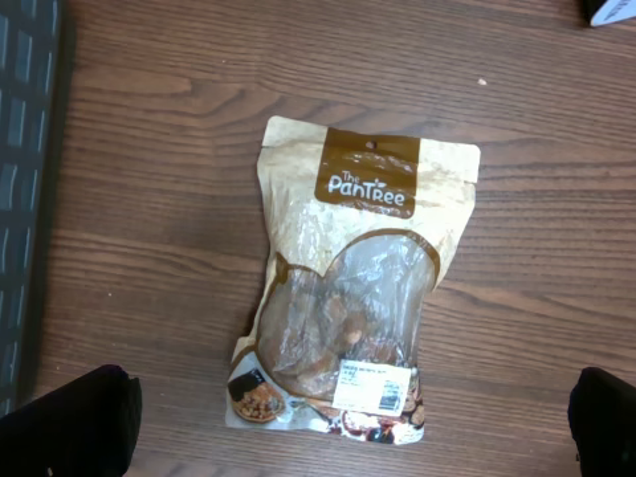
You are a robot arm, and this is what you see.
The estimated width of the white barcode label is 48 mm.
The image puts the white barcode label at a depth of 295 mm.
